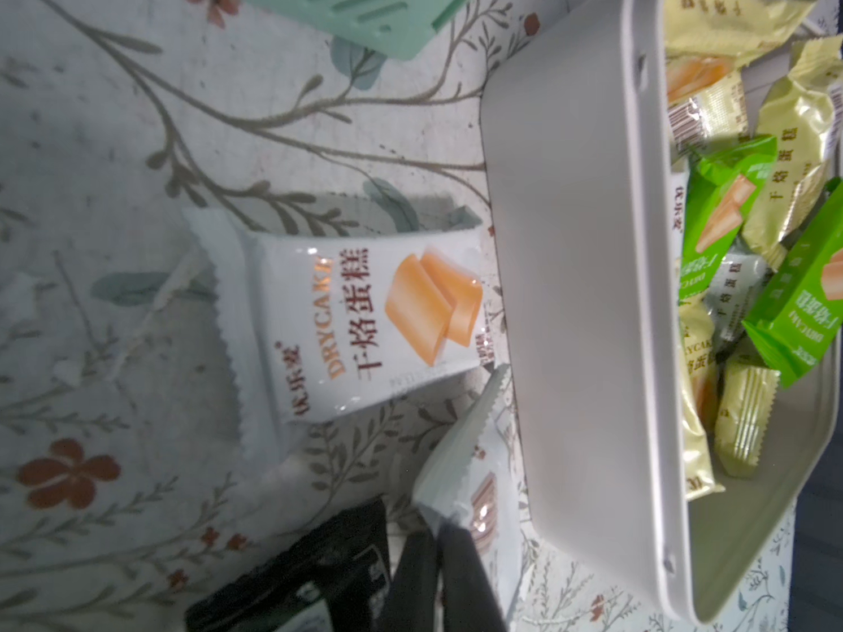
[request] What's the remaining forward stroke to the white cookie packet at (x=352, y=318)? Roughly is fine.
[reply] 2 centimeters
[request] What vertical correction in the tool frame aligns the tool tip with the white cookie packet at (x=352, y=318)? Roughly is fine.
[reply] up: 5 centimeters
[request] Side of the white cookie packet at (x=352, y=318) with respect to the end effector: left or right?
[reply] left
